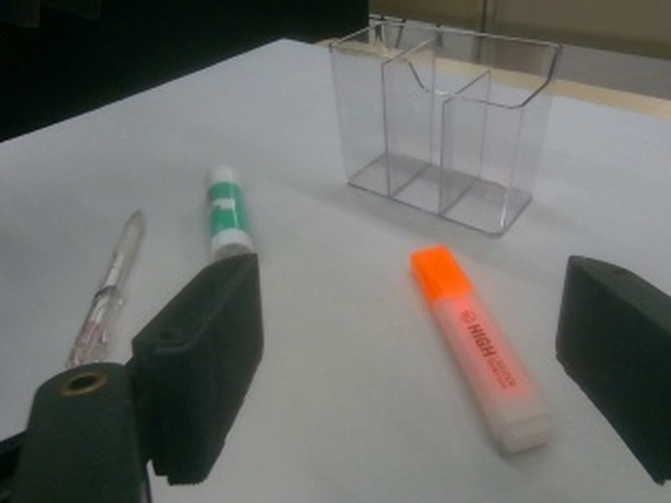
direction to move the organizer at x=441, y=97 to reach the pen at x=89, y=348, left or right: left
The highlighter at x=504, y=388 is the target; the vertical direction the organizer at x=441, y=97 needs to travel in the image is down.
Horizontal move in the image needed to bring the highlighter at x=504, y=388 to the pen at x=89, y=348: left.
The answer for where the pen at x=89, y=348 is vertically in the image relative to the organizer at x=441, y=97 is down.
